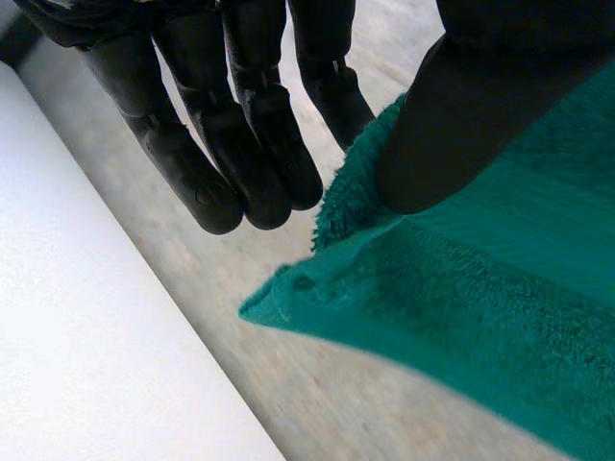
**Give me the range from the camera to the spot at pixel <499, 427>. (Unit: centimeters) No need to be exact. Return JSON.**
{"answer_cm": 47}

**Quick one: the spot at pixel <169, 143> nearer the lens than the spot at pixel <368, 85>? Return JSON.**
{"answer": true}

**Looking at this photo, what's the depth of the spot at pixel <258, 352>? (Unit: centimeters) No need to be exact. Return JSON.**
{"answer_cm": 60}

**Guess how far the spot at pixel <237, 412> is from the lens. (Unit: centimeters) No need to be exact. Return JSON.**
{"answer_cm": 57}

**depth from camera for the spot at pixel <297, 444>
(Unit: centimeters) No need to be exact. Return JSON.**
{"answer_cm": 56}

